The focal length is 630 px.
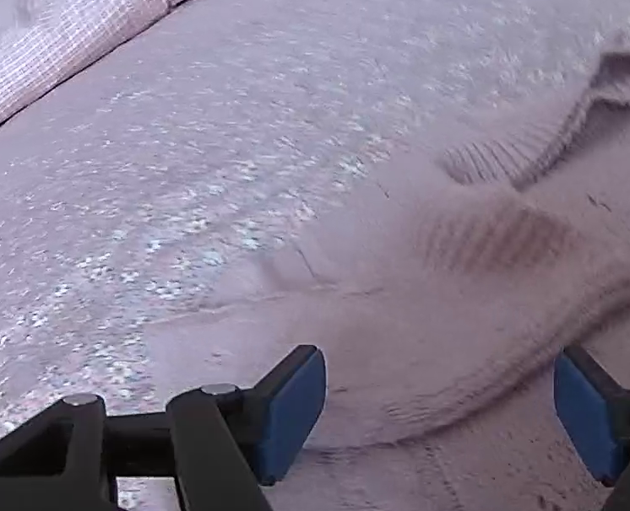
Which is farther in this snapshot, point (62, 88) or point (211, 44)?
point (62, 88)

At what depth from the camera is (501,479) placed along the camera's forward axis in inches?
6.51

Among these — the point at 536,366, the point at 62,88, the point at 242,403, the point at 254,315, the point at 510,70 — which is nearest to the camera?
the point at 242,403

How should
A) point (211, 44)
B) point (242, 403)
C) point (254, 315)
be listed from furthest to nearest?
point (211, 44)
point (254, 315)
point (242, 403)

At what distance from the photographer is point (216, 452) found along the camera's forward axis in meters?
0.085

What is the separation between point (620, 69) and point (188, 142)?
0.334 m

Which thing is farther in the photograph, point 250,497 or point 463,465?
point 463,465

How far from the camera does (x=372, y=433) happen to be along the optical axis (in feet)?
0.627

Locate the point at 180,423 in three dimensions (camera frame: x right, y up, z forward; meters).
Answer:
(-0.022, -0.026, 0.095)

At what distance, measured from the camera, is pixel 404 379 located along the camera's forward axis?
19.6cm

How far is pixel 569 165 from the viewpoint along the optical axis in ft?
0.767

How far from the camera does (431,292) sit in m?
0.217

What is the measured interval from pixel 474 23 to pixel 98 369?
0.341 meters

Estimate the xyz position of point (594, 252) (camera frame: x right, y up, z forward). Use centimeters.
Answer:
(9.0, 0.0, 19.1)

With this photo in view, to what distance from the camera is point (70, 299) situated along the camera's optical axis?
0.381 metres

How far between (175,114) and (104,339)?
26.8 centimetres

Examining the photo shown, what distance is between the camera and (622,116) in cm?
24.1

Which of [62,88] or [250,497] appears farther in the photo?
[62,88]

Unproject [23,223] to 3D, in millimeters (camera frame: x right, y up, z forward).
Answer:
(-266, 25, 526)

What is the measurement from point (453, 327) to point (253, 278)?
0.128 metres

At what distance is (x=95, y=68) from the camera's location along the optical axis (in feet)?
2.798

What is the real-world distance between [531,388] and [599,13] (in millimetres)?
293

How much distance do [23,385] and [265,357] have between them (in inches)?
7.28
